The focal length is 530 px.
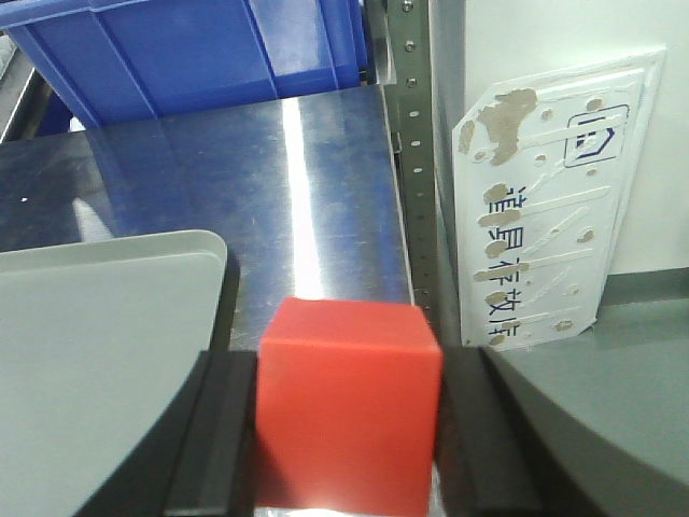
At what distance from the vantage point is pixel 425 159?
77.2 centimetres

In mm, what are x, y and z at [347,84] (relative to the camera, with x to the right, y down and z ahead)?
(3, -162, 553)

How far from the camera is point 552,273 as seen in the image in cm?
102.0

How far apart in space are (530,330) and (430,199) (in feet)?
1.57

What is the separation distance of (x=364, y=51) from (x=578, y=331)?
0.87 m

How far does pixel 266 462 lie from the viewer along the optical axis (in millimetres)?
99

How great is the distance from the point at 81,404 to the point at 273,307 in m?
0.13

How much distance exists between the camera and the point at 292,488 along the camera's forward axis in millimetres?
100

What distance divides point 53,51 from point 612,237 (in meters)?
0.91

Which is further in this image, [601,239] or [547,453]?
[601,239]

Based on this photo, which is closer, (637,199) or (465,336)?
(637,199)

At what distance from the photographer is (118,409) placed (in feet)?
1.07

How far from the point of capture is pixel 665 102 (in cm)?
81.3

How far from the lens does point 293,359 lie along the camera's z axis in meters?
0.10

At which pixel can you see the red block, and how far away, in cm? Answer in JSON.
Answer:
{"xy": [347, 414], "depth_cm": 9.7}

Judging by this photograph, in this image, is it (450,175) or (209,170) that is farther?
(450,175)

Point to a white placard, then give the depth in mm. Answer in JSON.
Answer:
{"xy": [549, 195], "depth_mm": 894}

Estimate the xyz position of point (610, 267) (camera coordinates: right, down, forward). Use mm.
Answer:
(531, 53, 1075)

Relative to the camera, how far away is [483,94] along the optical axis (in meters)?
0.77
